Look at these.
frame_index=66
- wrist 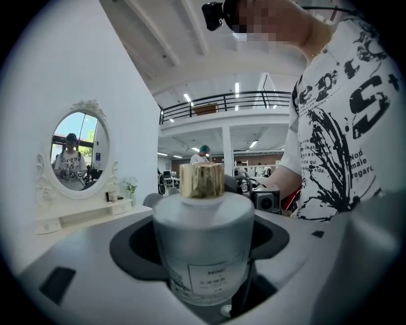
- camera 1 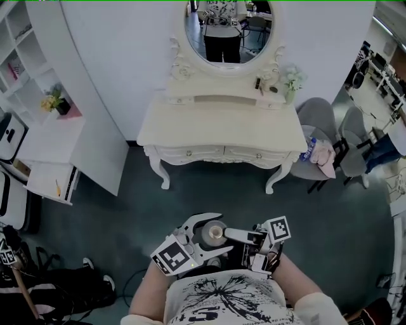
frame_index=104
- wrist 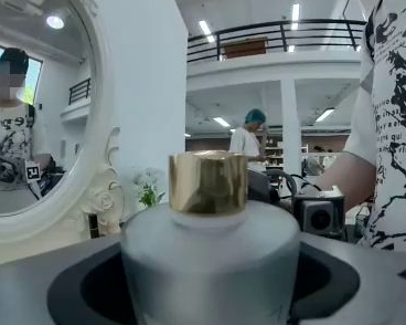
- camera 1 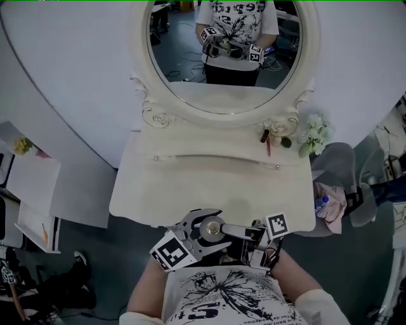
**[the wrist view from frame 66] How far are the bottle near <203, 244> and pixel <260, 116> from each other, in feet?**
11.5 ft

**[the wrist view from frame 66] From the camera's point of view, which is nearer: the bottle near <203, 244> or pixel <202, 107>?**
the bottle near <203, 244>

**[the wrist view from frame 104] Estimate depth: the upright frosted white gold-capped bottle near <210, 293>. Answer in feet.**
0.2 ft

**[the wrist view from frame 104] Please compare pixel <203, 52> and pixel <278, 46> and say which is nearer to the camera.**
pixel <278, 46>

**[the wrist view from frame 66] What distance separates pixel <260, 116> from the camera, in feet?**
8.6 ft

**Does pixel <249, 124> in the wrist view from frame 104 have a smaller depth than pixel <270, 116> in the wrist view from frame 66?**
yes

